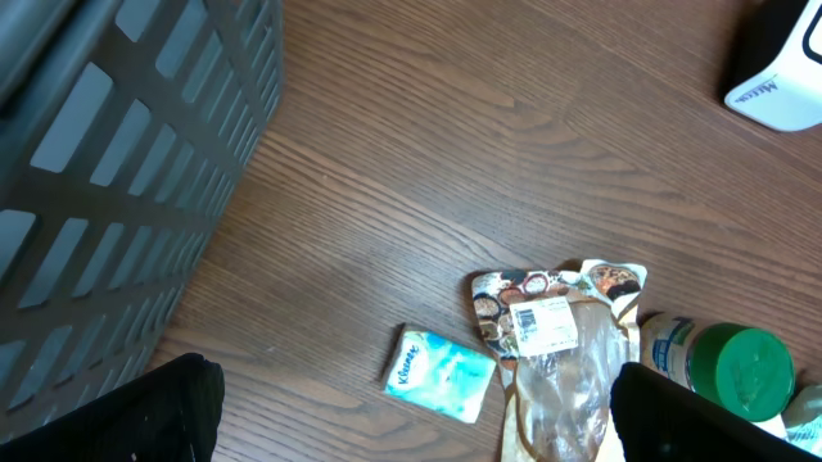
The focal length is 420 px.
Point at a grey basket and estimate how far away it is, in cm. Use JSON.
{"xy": [141, 84], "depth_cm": 11.9}
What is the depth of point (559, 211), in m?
0.367
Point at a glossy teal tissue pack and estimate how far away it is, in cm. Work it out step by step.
Position in the image: (438, 372)
Opposite edges: (393, 357), (485, 390)
Span in pixels = sqrt((485 - 393)^2 + (390 - 357)^2) = 98 px
Real span ≈ 7.5 cm
Distance from the camera = focal length * real span / span in pixels = 420 * 7.5 / 98 = 32.1 cm
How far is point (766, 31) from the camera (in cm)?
38.0
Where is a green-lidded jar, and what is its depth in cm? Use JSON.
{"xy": [723, 358], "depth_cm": 28.8}
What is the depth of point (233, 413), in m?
0.313
